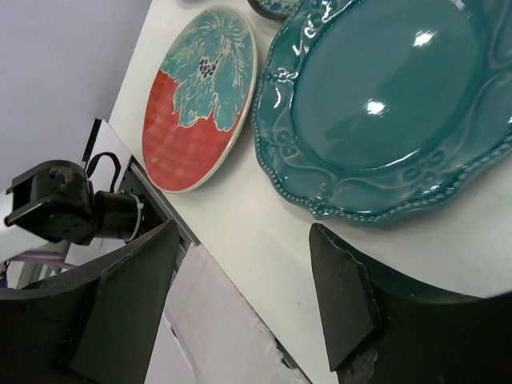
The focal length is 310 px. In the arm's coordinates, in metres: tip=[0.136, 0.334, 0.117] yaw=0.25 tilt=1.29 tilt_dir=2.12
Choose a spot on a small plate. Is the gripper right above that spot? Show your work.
Small plate: at (203, 86)
Going straight down, the gripper lands at: (345, 248)
Gap right in the picture ≈ -0.161 m
Gap up in the picture ≈ 0.201 m
Picture right, in the arm's axes = (cos(yaw), sin(yaw)) = (cos(0.25), sin(0.25)) = (0.969, 0.247)
Picture up, in the arm's axes = (-sin(yaw), cos(yaw)) = (-0.247, 0.969)
Move = gap right * picture right + gap up * picture up = -0.161 * (0.969, 0.247) + 0.201 * (-0.247, 0.969) = (-0.206, 0.155) m
Target = tip + move = (0.136, 0.334) + (-0.206, 0.155) = (-0.070, 0.489) m
Length of the move = sqrt((-0.206)^2 + 0.155^2) = 0.258 m
Lined up (within 0.02 m)? 0.258 >= 0.02, so no
